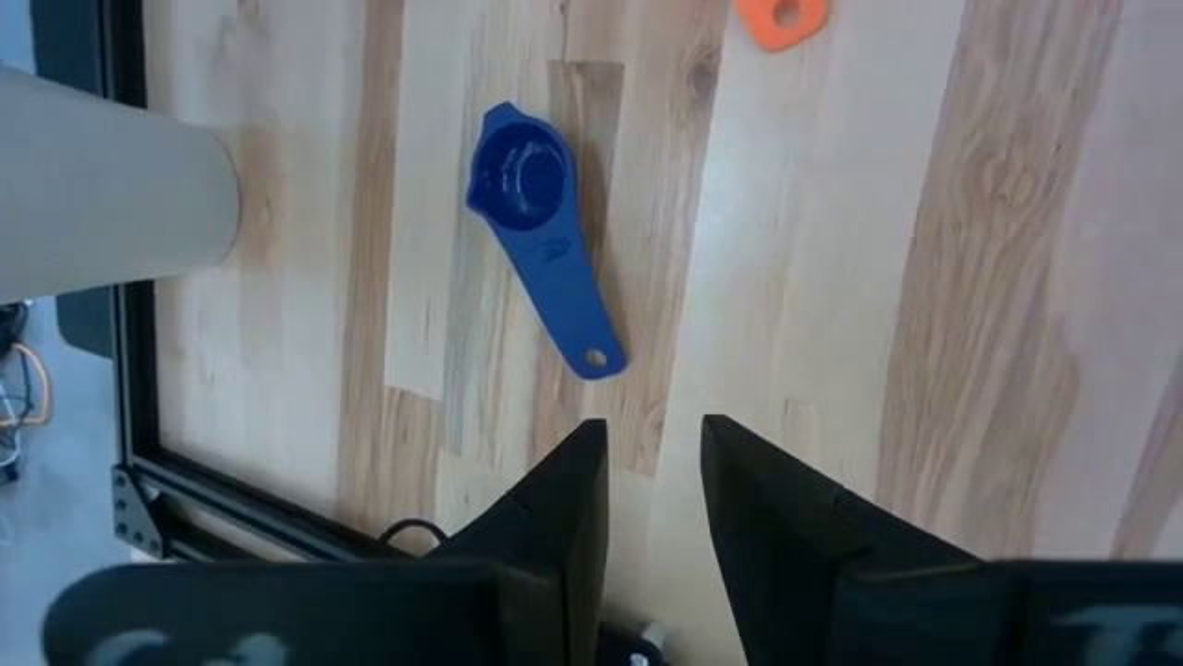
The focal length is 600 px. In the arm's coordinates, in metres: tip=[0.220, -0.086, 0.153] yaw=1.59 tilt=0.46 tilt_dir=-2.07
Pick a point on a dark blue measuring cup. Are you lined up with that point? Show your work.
Dark blue measuring cup: pixel (524, 182)
Spot straight below the gripper: (772, 340)
Error right in the picture ~ -0.119 m
Error up in the picture ~ 0.072 m
Picture right, in the arm's axes = (cos(yaw), sin(yaw)) = (cos(1.59), sin(1.59)) = (-0.019, 1.000)
Picture up, in the arm's axes = (-sin(yaw), cos(yaw)) = (-1.000, -0.019)
Move = error right * picture right + error up * picture up = -0.119 * (-0.019, 1.000) + 0.072 * (-1.000, -0.019) = (-0.070, -0.120) m
Goal = tip + move = (0.220, -0.086) + (-0.070, -0.120) = (0.150, -0.206) m
Length of the move = sqrt((-0.070)**2 + (-0.120)**2) = 0.139 m
Lined up (within 0.02 m)? 0.139 >= 0.02, so no
